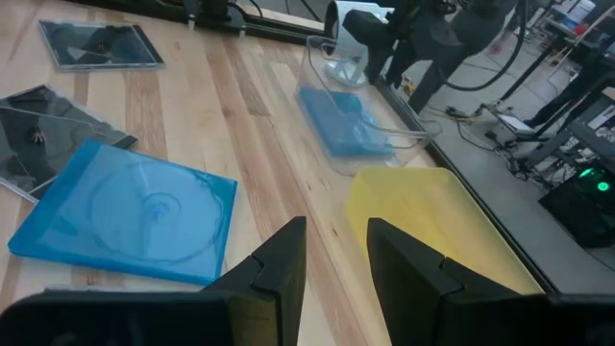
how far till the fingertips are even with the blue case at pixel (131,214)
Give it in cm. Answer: around 18.0 cm
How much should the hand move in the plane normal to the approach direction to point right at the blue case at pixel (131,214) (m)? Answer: 0.188 m left, 0.091 m down
